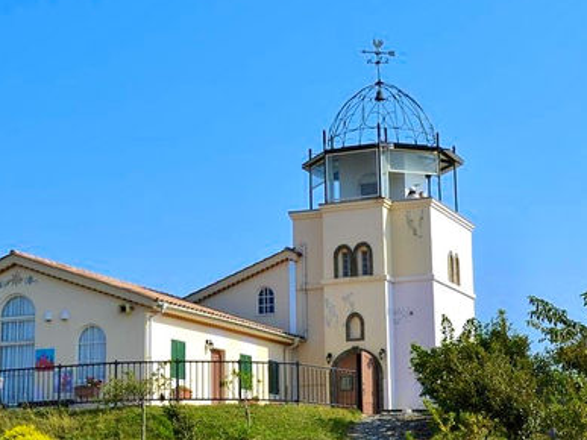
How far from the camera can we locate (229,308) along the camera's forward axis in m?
40.9

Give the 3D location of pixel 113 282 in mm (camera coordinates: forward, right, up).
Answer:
(32720, -5056, -1765)

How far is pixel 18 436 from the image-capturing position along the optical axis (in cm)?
2295

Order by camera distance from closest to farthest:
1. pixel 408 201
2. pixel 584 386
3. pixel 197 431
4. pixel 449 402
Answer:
pixel 584 386, pixel 449 402, pixel 197 431, pixel 408 201

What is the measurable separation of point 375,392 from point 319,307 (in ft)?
11.4

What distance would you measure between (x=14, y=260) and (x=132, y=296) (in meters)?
4.15

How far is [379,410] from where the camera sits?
127ft

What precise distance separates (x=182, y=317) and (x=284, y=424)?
209 inches

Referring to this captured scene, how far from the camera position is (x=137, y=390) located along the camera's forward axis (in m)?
27.5

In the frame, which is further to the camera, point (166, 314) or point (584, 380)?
point (166, 314)

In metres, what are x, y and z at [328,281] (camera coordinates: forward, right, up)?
(39.69, 1.18, -2.08)

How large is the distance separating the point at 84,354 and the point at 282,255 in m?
9.88

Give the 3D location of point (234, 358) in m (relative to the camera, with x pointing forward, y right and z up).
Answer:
(35.96, -1.82, -4.26)

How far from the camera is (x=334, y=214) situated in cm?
4010

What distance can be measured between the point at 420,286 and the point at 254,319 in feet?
19.6

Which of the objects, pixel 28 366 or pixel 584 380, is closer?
pixel 584 380

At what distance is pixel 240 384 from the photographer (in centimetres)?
3306

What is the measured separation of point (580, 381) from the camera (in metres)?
20.4

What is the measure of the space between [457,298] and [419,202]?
13.5 ft

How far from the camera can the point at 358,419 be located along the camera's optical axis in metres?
32.8

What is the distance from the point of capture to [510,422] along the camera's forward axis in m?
20.9

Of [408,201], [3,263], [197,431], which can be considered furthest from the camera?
[408,201]

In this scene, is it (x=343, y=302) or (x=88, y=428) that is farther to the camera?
(x=343, y=302)
